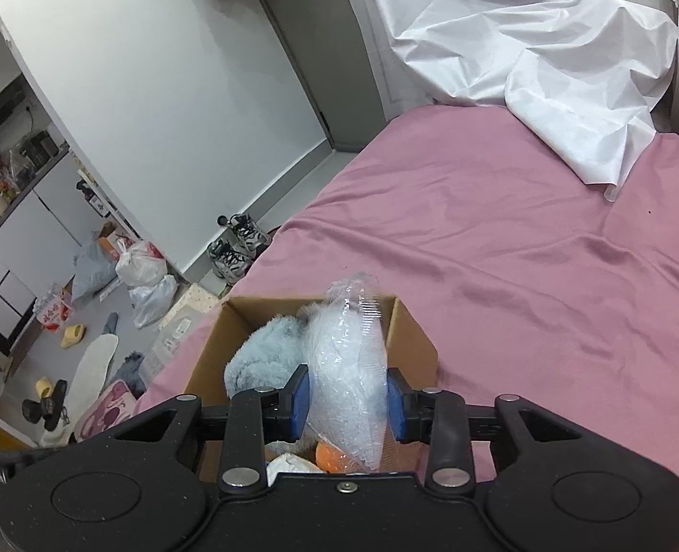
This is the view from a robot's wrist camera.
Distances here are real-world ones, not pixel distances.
[INFO] straight-line distance point 603,402 to point 260,192: 59.3 in
[INFO] point 603,402 distance from viewpoint: 7.5 in
[INFO] depth of point 386,85: 29.9 in
[INFO] shallower of point 342,438 and point 260,192: point 342,438
[INFO] distance point 342,438 to point 515,378: 6.7 in
[INFO] point 515,378 depth (from camera): 9.3 in
[INFO] direct distance point 386,85–point 227,88: 32.1 in
